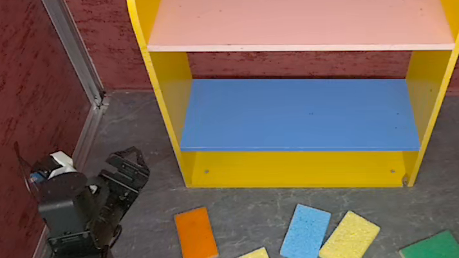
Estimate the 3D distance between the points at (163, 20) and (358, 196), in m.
0.550
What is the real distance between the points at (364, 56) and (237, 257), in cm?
58.3
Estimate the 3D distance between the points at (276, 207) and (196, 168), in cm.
20.7
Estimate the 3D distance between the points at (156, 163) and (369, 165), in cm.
50.0
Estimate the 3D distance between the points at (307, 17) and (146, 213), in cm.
55.1
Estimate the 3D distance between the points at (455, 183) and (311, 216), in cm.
34.8
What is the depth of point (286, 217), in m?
1.000
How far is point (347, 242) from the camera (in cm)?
94.8
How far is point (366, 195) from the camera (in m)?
1.038
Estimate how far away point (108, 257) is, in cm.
59.6
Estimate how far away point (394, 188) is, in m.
1.059
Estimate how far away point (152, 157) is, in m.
1.104
